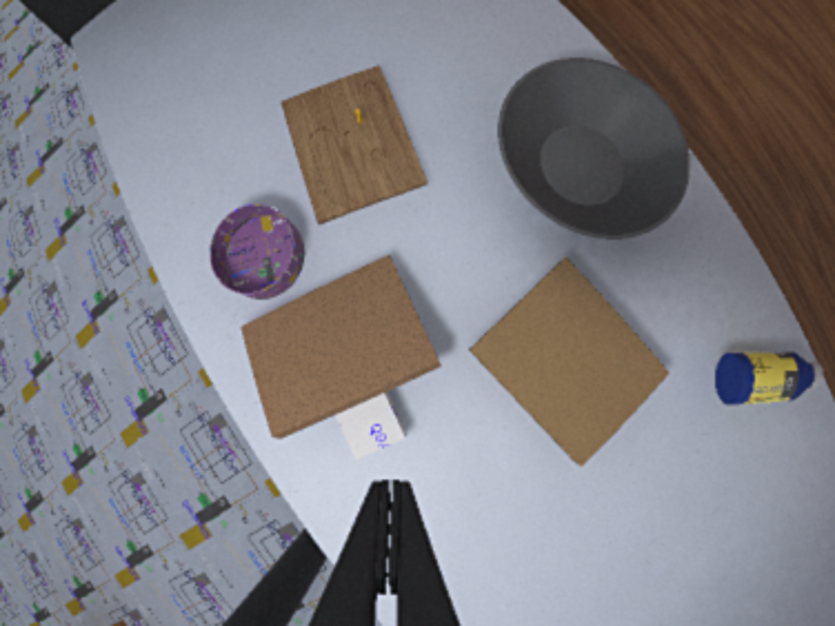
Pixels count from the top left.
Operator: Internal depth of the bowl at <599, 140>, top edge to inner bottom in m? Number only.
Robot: 0.05
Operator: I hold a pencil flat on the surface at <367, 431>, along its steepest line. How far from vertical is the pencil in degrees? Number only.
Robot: 90
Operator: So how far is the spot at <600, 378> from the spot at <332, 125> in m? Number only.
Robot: 0.36
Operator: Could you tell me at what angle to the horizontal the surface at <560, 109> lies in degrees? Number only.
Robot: 47
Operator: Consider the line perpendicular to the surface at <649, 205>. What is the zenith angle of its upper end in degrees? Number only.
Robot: 51
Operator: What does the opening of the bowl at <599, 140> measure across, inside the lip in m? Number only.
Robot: 0.18
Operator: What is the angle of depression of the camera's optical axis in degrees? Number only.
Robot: 83
